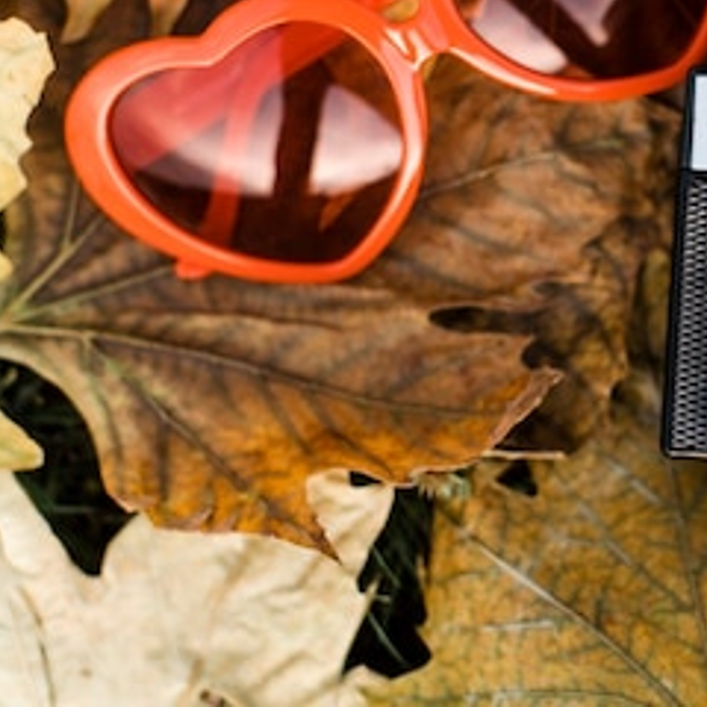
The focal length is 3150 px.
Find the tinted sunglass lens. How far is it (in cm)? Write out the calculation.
Position in the image: (269, 145)
Edges: (113, 148), (402, 142)
Apparent span = sqrt((402 - 113)^2 + (148 - 142)^2) = 289 px
Physical span: about 5.9 cm
Depth = focal length * physical span / apparent span = 3150 * 5.9 / 289 = 64.3 cm
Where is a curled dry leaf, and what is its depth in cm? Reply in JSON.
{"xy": [316, 349], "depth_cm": 64.4}
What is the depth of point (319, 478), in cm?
64.5
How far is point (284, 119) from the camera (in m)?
0.639
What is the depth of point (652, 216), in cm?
64.9
